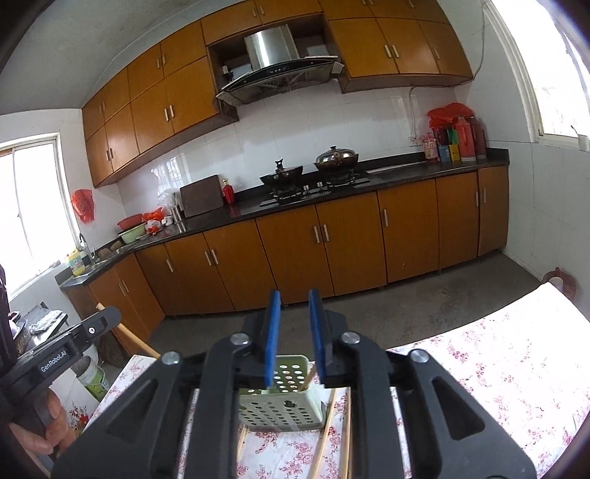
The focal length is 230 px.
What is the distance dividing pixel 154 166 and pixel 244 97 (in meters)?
1.150

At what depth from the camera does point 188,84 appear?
1.231 metres

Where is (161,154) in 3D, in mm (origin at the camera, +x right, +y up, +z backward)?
(-1265, 819, -1785)

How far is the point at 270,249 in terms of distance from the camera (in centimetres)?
142.0

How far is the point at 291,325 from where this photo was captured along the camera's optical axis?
1.441 m

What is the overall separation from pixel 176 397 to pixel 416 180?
1.432m

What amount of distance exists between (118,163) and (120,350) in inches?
62.10

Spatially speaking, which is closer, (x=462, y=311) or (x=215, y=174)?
(x=462, y=311)

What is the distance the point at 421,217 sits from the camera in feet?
4.141

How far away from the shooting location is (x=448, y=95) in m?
1.368

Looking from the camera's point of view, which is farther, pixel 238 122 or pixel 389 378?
pixel 238 122

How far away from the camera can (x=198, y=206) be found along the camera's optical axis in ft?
6.115

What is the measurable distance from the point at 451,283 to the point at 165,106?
2464mm

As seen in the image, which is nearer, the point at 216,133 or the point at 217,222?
the point at 217,222

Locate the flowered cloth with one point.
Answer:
(498,369)

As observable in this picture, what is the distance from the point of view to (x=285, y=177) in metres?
1.412

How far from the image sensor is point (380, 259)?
1.394m

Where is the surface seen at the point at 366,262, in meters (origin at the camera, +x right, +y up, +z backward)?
(0.468, -0.141, -1.409)
